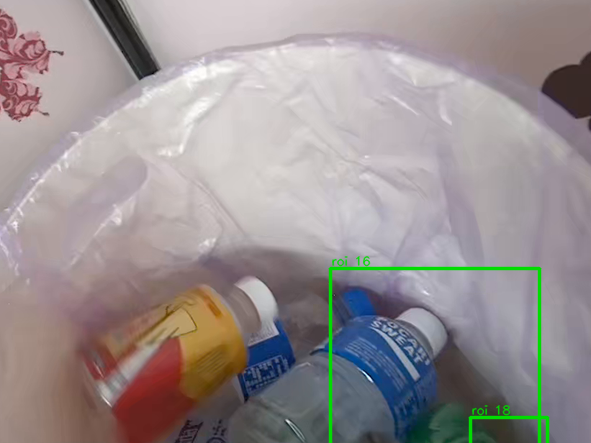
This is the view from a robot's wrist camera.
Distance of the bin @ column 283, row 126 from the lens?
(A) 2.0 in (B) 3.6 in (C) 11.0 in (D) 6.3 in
C
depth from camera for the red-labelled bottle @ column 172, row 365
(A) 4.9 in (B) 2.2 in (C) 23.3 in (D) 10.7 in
D
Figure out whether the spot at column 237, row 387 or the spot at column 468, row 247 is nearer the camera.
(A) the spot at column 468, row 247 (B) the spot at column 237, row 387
A
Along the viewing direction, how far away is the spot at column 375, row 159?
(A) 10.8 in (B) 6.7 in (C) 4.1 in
A
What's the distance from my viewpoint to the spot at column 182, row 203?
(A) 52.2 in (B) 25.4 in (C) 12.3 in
C
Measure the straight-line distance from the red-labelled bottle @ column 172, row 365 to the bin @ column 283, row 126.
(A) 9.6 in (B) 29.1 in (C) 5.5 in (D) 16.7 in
C
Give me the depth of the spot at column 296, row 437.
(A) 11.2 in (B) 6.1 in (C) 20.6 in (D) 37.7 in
A
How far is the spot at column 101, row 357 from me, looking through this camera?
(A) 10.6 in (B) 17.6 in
A
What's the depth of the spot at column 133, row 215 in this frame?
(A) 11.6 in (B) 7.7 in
A
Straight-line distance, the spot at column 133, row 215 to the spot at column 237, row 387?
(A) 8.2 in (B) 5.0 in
B
